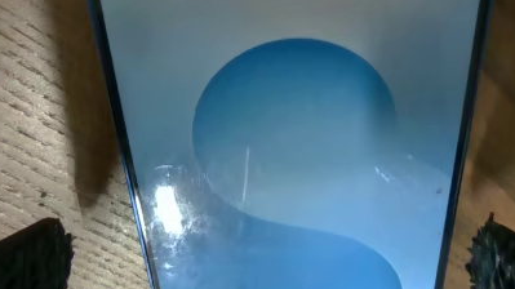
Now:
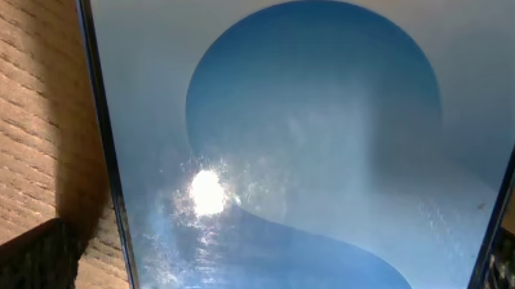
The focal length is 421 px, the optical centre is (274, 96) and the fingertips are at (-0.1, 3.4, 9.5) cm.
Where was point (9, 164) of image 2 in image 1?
out of view
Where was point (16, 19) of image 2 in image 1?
out of view
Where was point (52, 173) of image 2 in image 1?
[18, 176]
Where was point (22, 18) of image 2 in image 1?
out of view
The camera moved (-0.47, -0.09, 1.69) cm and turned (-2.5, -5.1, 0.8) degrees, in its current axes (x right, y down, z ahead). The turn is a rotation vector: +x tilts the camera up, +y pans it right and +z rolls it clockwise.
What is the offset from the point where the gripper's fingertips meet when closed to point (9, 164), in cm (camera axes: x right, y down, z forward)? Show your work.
Match in image 1: out of view, so can't triangulate
Estimated depth: about 9.0 cm
Right of the camera = (x - centre x) * depth / focal length = (9 - 274) * 9.0 / 421 = -5.7 cm
Down from the camera = (y - centre y) * depth / focal length = (164 - 96) * 9.0 / 421 = 1.5 cm
From the fingertips = (right, down, depth) - fingertips = (-5.7, 1.5, 9.0) - (-0.1, 3.4, 9.5) = (-5.6, -1.9, -0.5) cm
Is that point where the fingertips would close? no
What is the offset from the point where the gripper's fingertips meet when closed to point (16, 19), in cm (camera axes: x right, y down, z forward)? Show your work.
Match in image 1: out of view, so can't triangulate
Estimated depth: about 7.5 cm
Right of the camera = (x - centre x) * depth / focal length = (16 - 274) * 7.5 / 421 = -4.6 cm
Down from the camera = (y - centre y) * depth / focal length = (19 - 96) * 7.5 / 421 = -1.4 cm
From the fingertips = (right, down, depth) - fingertips = (-4.6, -1.4, 7.5) - (-0.1, 3.4, 9.5) = (-4.5, -4.8, -2.0) cm
Is that point where the fingertips would close? no
